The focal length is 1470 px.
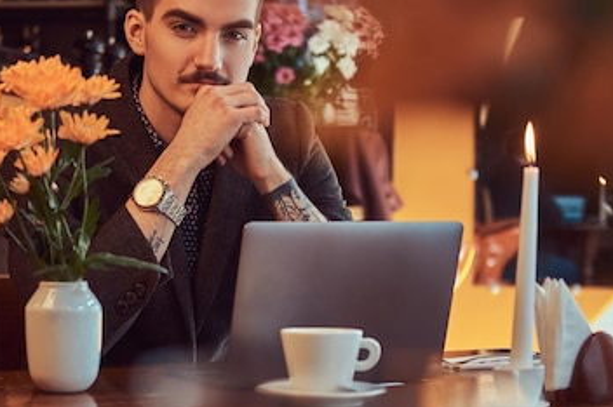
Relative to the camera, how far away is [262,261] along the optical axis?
1.57m

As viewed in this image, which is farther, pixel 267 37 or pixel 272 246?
pixel 267 37

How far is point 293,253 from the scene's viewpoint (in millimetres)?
1585

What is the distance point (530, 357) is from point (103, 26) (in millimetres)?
3880

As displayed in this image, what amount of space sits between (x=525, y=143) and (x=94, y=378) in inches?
56.5

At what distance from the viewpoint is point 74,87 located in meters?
1.60

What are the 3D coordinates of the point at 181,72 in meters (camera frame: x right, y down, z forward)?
(-0.20, -0.21, 2.33)

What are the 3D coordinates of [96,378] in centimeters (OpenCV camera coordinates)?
(-25, 21, 173)

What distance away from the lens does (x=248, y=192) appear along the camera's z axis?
2.31 meters

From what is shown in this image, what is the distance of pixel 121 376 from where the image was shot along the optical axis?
178 centimetres

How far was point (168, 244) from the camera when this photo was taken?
2.08 meters

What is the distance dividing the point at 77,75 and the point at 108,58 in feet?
7.45

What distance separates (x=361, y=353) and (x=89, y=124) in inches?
16.6

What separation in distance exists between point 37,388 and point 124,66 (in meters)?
0.89

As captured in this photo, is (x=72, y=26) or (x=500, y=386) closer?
(x=500, y=386)

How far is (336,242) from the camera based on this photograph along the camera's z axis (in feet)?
5.27

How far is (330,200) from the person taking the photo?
2.48 meters

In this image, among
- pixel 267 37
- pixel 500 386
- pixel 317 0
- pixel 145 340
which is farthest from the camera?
pixel 267 37

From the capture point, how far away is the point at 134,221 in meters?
2.02

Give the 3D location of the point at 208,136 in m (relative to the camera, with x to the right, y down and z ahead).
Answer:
(-0.14, -0.10, 2.15)

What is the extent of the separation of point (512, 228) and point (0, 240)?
1865 millimetres

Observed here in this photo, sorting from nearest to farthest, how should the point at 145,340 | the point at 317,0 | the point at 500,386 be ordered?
1. the point at 317,0
2. the point at 500,386
3. the point at 145,340

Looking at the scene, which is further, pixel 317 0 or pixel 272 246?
pixel 272 246
